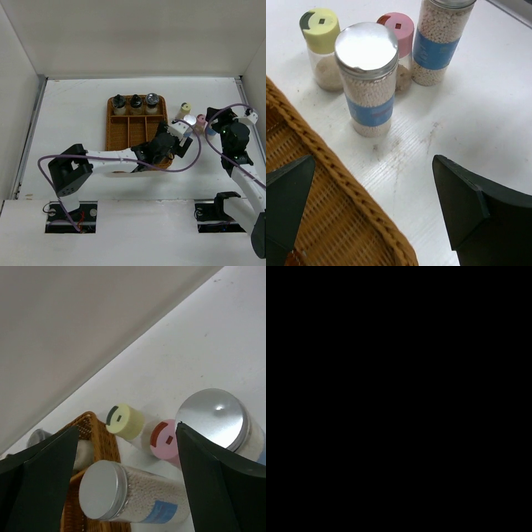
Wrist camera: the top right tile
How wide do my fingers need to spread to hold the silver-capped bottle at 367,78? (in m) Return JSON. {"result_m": 0.053}
